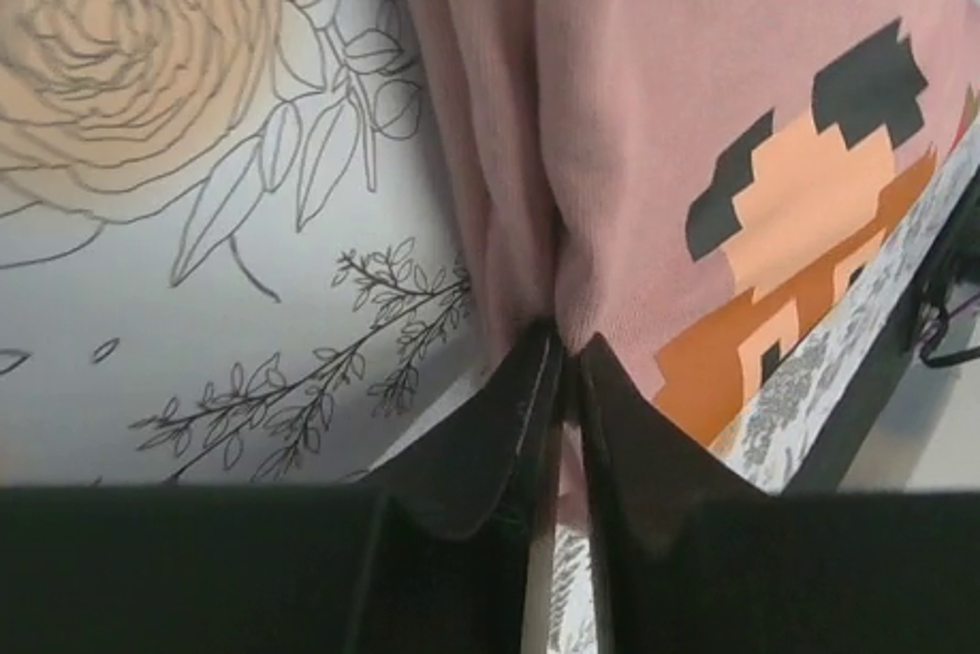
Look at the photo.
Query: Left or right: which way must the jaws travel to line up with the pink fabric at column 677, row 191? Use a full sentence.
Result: The pink fabric lies to the gripper's right.
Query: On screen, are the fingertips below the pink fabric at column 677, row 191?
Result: Yes.
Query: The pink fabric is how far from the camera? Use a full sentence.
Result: The pink fabric is at a depth of 5.8 inches.
